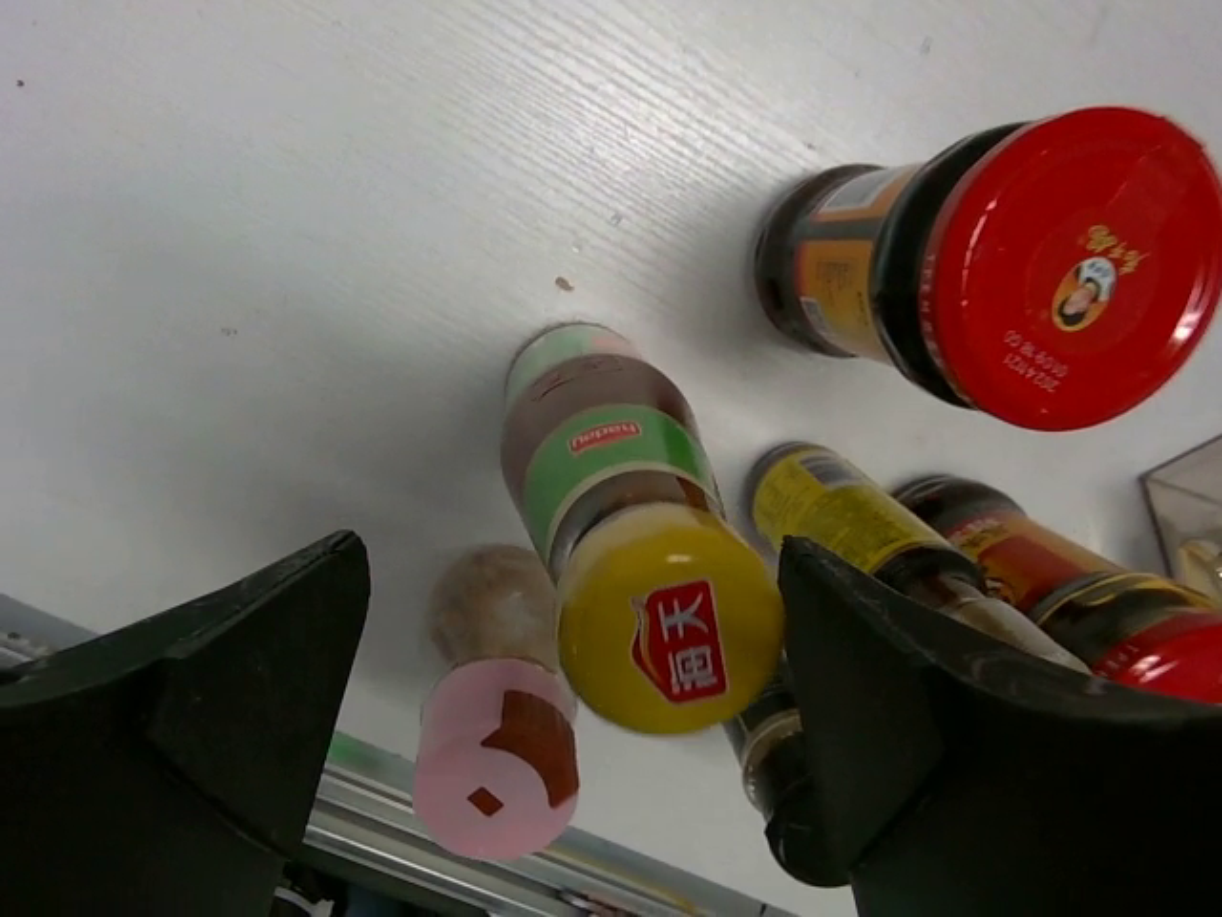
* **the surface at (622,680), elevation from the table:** 19.0 cm
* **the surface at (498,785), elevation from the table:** 10.7 cm
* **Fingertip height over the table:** 14.1 cm
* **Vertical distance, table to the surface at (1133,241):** 13.3 cm
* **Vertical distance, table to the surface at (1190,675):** 13.4 cm
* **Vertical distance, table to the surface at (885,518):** 7.9 cm
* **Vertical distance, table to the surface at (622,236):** 0.0 cm
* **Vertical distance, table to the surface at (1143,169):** 13.3 cm
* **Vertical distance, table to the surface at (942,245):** 13.0 cm
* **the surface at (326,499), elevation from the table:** 0.0 cm
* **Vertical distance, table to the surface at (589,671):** 18.9 cm
